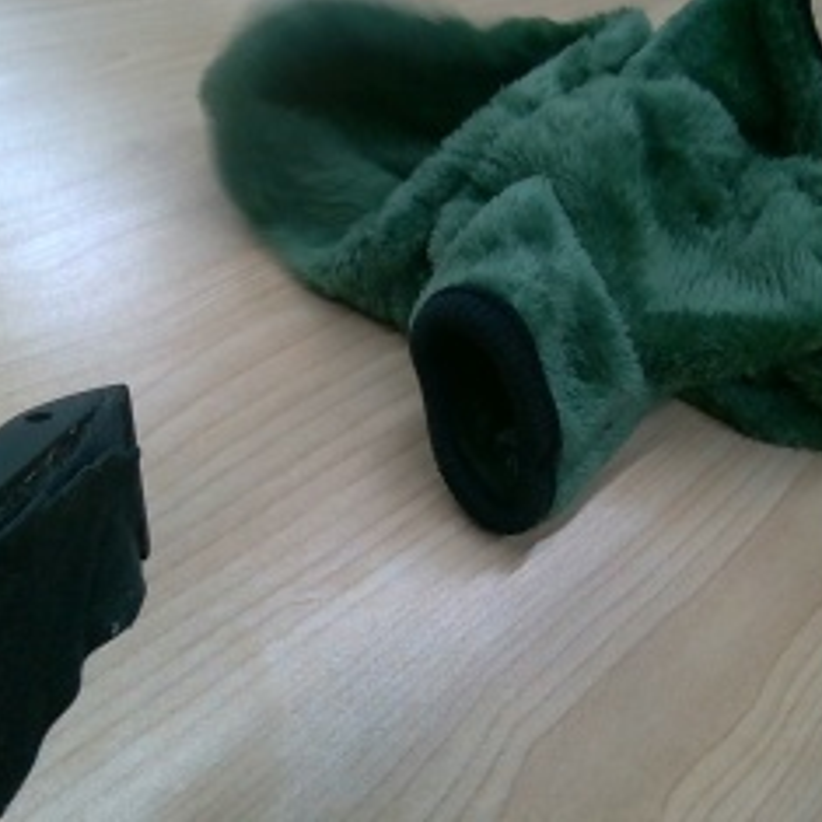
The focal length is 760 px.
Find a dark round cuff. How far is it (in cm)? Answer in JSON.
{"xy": [487, 411], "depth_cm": 16.9}
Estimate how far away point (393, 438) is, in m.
0.180
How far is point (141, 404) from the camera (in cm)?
17.6
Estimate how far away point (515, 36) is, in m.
0.220
